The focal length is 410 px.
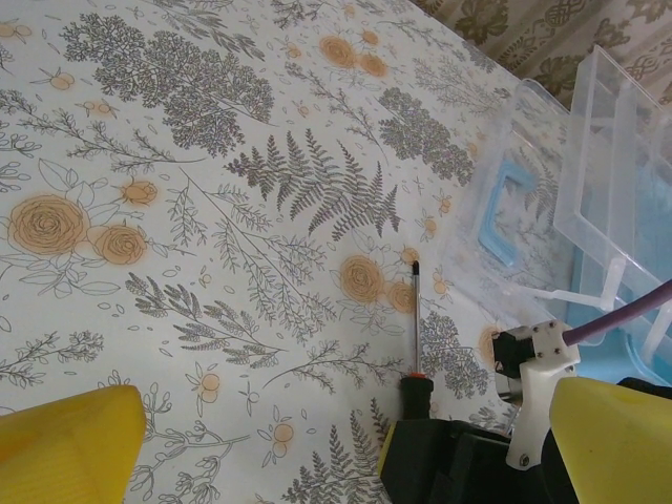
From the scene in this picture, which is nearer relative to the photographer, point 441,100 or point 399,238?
point 399,238

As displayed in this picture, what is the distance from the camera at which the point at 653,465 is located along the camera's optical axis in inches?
2.53

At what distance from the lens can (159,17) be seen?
330mm

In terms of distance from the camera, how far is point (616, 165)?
36.8cm

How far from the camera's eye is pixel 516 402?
0.221 meters

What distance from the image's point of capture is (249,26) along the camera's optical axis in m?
0.370

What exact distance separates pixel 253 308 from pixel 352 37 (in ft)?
1.025

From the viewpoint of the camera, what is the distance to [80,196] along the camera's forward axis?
0.258 meters

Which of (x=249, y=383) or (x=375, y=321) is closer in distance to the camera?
(x=249, y=383)

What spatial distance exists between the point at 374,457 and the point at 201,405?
126mm

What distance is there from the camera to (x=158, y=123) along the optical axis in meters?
0.298

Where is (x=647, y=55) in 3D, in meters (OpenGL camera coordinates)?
(0.397, 0.255, -0.523)

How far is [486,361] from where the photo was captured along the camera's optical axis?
0.363 meters

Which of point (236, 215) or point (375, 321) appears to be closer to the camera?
point (236, 215)

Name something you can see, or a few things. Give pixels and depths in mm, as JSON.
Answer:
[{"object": "held screwdriver", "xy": [416, 331], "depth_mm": 339}]

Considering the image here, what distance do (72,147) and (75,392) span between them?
0.508 feet

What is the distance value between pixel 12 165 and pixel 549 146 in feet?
1.854

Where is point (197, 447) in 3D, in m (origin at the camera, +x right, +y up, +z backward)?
(-0.084, -0.116, -0.240)
